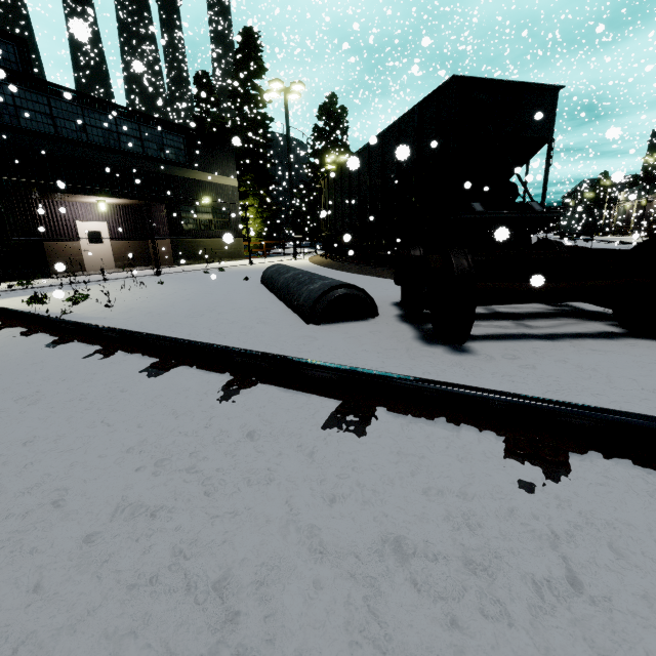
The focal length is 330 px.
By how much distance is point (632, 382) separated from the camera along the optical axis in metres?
2.34

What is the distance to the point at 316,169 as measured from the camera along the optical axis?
119 feet

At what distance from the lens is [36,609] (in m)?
0.90

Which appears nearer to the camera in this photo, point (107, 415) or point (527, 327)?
point (107, 415)

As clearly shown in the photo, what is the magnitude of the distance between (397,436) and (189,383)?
147 centimetres

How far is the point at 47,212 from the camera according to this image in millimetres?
15328

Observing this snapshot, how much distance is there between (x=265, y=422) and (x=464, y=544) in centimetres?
109

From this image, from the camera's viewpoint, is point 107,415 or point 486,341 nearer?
point 107,415

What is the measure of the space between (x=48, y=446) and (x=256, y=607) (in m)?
1.44

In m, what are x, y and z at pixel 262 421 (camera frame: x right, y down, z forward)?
(-0.36, 0.52, 1.80)

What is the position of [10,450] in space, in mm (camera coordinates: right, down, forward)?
(-1564, 604, 1617)

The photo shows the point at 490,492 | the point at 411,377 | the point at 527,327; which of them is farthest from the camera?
the point at 527,327

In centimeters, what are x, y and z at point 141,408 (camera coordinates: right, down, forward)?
(-113, 49, 199)

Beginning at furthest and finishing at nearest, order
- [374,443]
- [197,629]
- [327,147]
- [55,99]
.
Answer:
[327,147] → [55,99] → [374,443] → [197,629]

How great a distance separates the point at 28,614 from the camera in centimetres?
88

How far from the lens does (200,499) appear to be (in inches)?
50.1

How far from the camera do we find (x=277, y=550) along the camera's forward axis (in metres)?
1.04

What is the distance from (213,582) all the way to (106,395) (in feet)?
5.74

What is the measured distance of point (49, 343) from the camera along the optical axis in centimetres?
340

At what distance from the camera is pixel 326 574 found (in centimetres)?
97

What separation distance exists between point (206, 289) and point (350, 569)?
823 cm

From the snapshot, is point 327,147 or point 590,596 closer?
point 590,596

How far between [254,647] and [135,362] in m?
2.50
